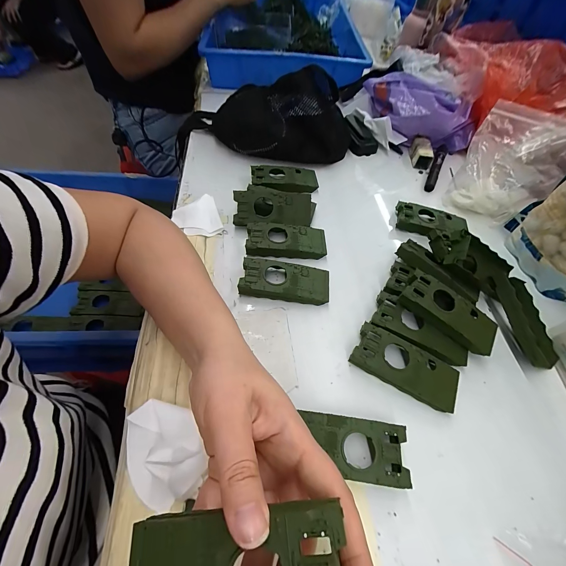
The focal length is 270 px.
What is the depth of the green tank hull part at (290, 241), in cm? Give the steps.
Edges: (246, 240), (326, 245)
Real size across the line of sight: about 10.7 cm
Apparent size = sqrt((326 - 246)^2 + (245 - 240)^2) = 80 px
Distance from the camera = focal length * real size / apparent size = 270 * 10.7 / 80 = 36.1 cm
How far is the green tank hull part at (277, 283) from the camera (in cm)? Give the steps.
Edges: (239, 278), (328, 292)
Real size across the line of sight: about 10.8 cm
Apparent size = sqrt((328 - 239)^2 + (292 - 278)^2) = 90 px
Distance from the camera = focal length * real size / apparent size = 270 * 10.8 / 90 = 32.4 cm
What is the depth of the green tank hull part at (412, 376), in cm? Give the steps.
Edges: (354, 348), (455, 404)
Real size across the line of sight: about 11.8 cm
Apparent size = sqrt((455 - 354)^2 + (404 - 348)^2) = 115 px
Distance from the camera = focal length * real size / apparent size = 270 * 11.8 / 115 = 27.7 cm
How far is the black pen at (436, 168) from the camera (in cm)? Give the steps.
Edges: (443, 144), (426, 192)
Real size across the line of sight: about 9.1 cm
Apparent size = sqrt((443 - 426)^2 + (192 - 144)^2) = 51 px
Distance from the camera = focal length * real size / apparent size = 270 * 9.1 / 51 = 48.2 cm
